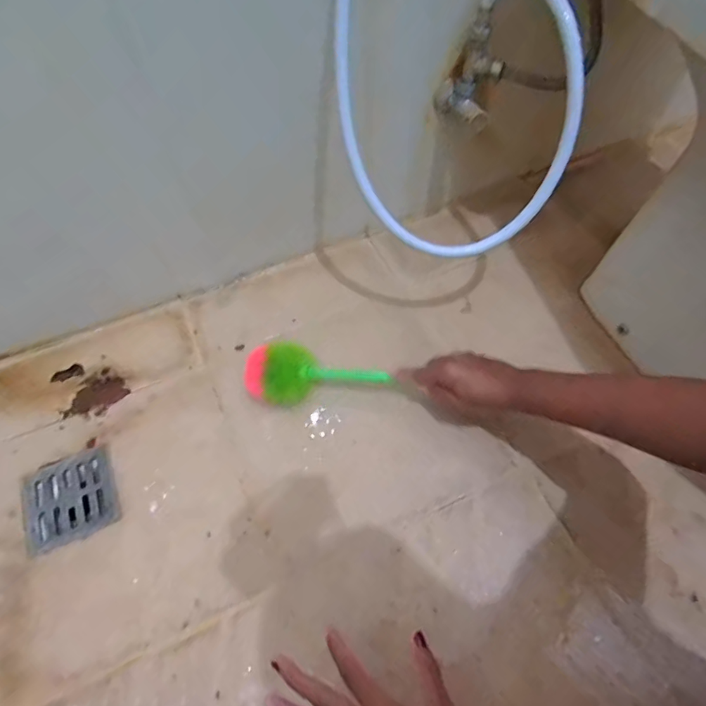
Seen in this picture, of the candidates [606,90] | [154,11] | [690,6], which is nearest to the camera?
[690,6]

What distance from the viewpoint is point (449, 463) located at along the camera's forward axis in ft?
1.84

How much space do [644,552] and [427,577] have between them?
23.9cm

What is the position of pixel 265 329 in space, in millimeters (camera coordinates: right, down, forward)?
(-121, -33, 665)

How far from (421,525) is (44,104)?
63.7 centimetres

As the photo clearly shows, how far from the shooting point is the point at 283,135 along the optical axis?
586mm

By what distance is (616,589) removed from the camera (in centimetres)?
50.3

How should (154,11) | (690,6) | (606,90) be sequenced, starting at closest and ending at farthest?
(690,6) < (154,11) < (606,90)

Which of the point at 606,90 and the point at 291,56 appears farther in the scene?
the point at 606,90

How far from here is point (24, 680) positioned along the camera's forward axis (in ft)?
1.51

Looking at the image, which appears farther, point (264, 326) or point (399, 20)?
point (264, 326)

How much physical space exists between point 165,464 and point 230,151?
1.291ft

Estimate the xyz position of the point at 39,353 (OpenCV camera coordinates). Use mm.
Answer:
(-426, 1, 650)

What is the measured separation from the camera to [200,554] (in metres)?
0.52

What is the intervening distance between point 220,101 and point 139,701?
64.4cm

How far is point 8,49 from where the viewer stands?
0.52 meters

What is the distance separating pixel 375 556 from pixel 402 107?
0.54 meters

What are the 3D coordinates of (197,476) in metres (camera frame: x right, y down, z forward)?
(-0.183, 0.145, 0.562)

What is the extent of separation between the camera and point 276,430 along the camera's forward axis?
580 mm

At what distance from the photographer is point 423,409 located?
586 millimetres

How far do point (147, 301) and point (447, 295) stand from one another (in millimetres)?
432

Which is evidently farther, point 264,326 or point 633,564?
point 264,326

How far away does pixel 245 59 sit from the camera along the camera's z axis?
544 millimetres
